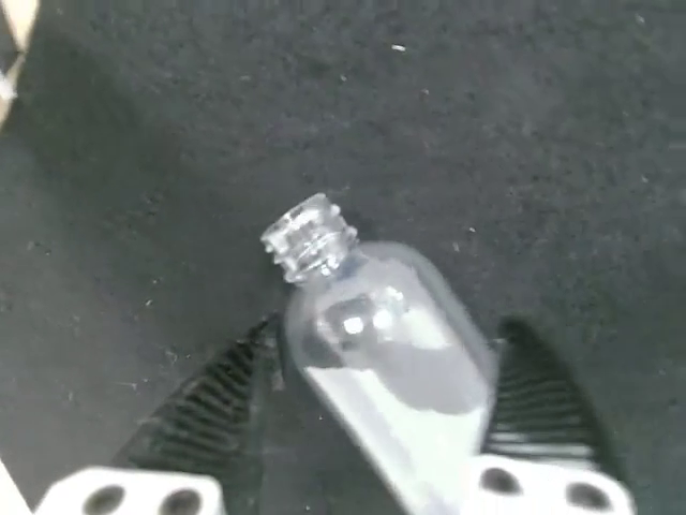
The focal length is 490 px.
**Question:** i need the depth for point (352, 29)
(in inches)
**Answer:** 4.4 inches

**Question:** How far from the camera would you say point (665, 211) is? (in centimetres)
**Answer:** 12.8 centimetres

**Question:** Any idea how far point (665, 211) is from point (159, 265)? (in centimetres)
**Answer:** 13.9 centimetres

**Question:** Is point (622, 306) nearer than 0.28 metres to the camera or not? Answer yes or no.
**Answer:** Yes

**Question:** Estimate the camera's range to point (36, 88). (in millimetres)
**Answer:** 121 millimetres

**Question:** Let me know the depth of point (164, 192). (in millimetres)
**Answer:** 131 millimetres

